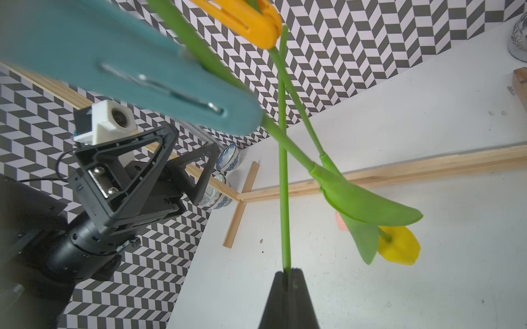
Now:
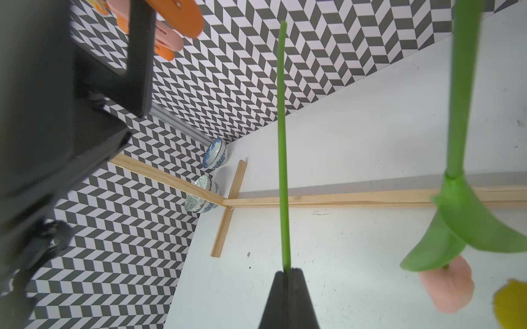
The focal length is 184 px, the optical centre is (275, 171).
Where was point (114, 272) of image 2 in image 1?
[126, 262]
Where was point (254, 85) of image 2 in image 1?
[271, 95]
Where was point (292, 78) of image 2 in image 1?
[304, 90]
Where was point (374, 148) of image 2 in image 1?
[377, 141]
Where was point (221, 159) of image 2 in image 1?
[234, 162]
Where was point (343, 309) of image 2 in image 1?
[354, 273]
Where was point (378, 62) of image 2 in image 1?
[377, 78]
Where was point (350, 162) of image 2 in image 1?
[356, 154]
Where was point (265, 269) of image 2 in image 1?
[278, 251]
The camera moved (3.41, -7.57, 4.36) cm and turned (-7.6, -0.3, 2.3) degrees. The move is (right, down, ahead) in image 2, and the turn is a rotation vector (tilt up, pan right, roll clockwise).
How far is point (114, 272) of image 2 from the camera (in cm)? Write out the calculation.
Same point in image 1: (126, 262)
Lens distortion: small, but non-square pixels can throw off triangulation
Depth ~ 50.0 cm
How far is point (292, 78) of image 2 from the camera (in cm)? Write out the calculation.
Same point in image 1: (304, 90)
Lens distortion: small, but non-square pixels can throw off triangulation
Depth ~ 45.4 cm
